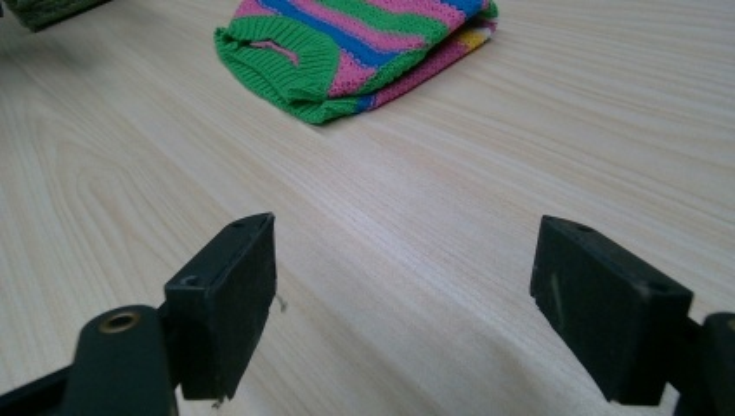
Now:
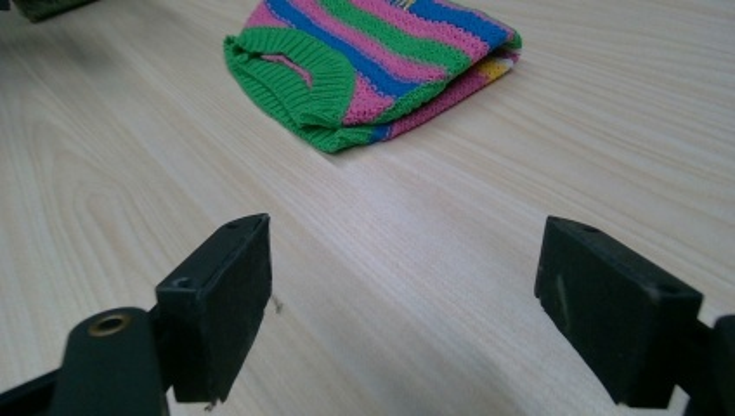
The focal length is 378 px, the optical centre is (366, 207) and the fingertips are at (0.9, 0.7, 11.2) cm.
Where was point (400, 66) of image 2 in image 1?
[381, 40]
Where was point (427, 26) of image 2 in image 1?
[406, 2]
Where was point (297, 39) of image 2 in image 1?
[283, 24]
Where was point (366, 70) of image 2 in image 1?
[349, 46]
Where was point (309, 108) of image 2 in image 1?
[296, 84]
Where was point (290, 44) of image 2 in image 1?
[277, 29]
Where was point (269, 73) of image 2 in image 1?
[258, 58]
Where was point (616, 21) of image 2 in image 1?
out of view
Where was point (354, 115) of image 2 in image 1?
[338, 86]
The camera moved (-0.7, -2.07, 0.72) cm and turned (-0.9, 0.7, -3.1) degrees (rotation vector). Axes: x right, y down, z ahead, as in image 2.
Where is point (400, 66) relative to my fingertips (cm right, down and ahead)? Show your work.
Same point in image 1: (381, 40)
Lens distortion: small
With the camera's turn undone = (381, 40) rotated by (0.9, -0.7, 3.1) degrees = (386, 34)
Parallax in y = 34 - 66 = -32 px
Pixels from centre = 34 - 207 = -173 px
Depth = (focal length * move down - pixels from centre * move ahead) / parallax = (378 * (-2.07) - (-173) * 0.72) / (-32) = (-782.46 - (-124.56)) / (-32) = -657.9 / (-32) = 20.6 cm
Right of the camera = (x - centre x) * depth / focal length = (400 - 366) * 20.6 / 378 = 1.9 cm
Down from the camera = (y - centre y) * depth / focal length = (66 - 207) * 20.6 / 378 = -7.7 cm
Offset = (right, down, depth) - fingertips = (1.9, -7.7, 20.6) - (0.9, 0.7, 11.2) = (1.0, -8.4, 9.4) cm
Would closing now pinch that exact spot? no
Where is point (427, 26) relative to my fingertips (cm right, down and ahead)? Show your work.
Same point in image 1: (406, 2)
Lens distortion: small
With the camera's turn undone = (406, 2) rotated by (0.9, -0.7, 3.1) degrees = (413, -3)
Parallax in y = -3 - 26 = -29 px
Pixels from centre = -3 - 207 = -210 px
Depth = (focal length * move down - pixels from centre * move ahead) / parallax = (378 * (-2.07) - (-210) * 0.72) / (-29) = (-782.46 - (-151.2)) / (-29) = -631.26 / (-29) = 21.8 cm
Right of the camera = (x - centre x) * depth / focal length = (427 - 366) * 21.8 / 378 = 3.5 cm
Down from the camera = (y - centre y) * depth / focal length = (26 - 207) * 21.8 / 378 = -10.4 cm
Offset = (right, down, depth) - fingertips = (3.5, -10.4, 21.8) - (0.9, 0.7, 11.2) = (2.6, -11.1, 10.6) cm
Would closing now pinch that exact spot? no
